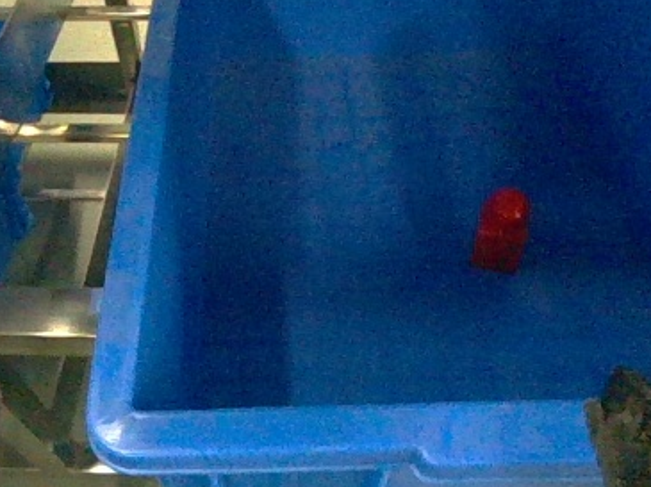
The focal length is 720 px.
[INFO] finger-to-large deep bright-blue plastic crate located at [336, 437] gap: 15.8 centimetres
